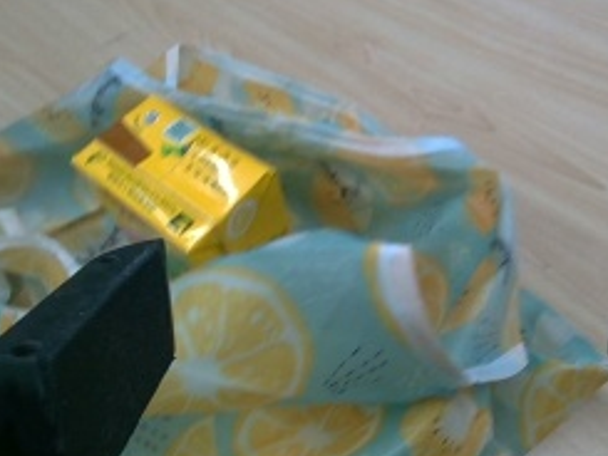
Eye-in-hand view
### Could you estimate how far point (294, 268) is from the camera? Answer in millimetres.
134

### Between point (519, 35) and point (45, 358), which is at greater depth?
point (519, 35)

### Between point (544, 231) and point (214, 276), which is at greater depth?
point (544, 231)

### Is point (318, 320) farther from the camera than point (542, 355), or is it the other way around?
point (542, 355)

